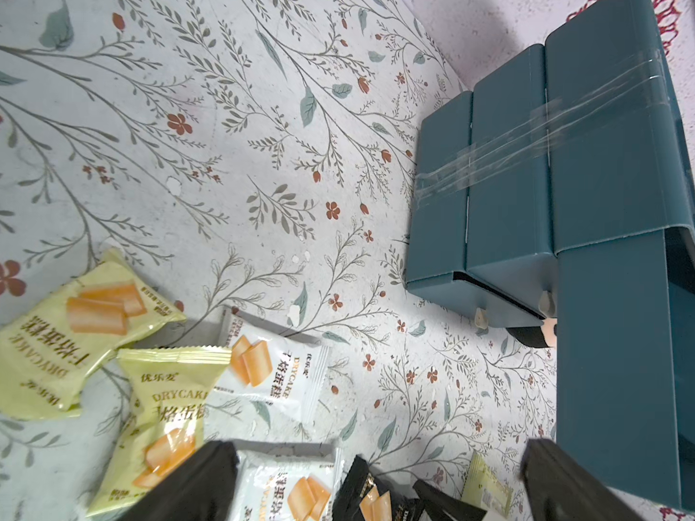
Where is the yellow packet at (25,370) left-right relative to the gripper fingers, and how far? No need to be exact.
Approximately 16 cm left.
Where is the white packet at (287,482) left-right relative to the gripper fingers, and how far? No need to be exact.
Approximately 7 cm left.
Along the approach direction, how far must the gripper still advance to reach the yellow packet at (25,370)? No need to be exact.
About 5 cm, forward only.
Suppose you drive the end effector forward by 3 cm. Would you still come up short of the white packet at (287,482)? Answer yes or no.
yes
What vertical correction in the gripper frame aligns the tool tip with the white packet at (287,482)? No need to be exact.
It's 12 cm down.
